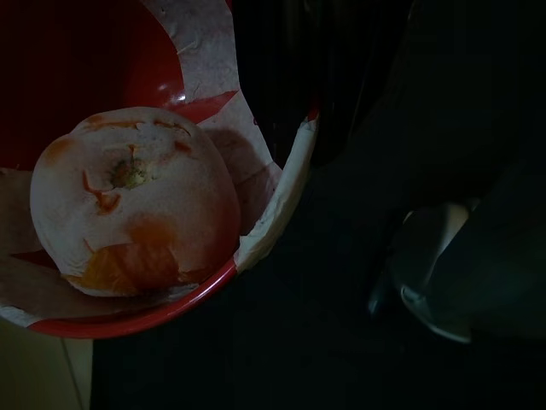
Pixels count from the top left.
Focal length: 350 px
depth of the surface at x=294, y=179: 0.073 m
